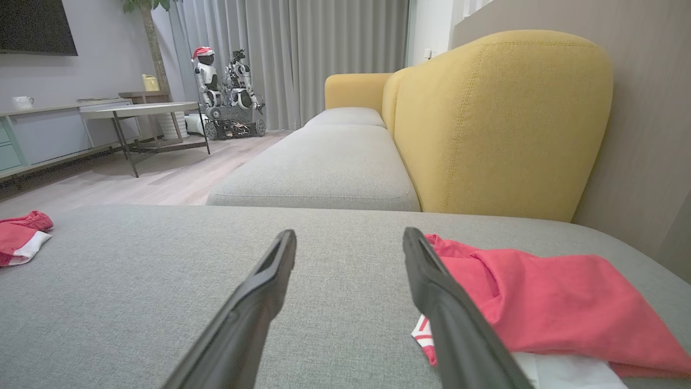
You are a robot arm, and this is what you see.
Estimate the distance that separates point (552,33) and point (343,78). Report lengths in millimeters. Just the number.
2552
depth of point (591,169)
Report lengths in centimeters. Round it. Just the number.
54
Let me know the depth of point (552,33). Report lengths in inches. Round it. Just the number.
18
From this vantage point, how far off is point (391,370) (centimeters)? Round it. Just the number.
21
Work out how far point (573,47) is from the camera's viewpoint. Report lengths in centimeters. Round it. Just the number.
45
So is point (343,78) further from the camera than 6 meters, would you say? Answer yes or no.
no
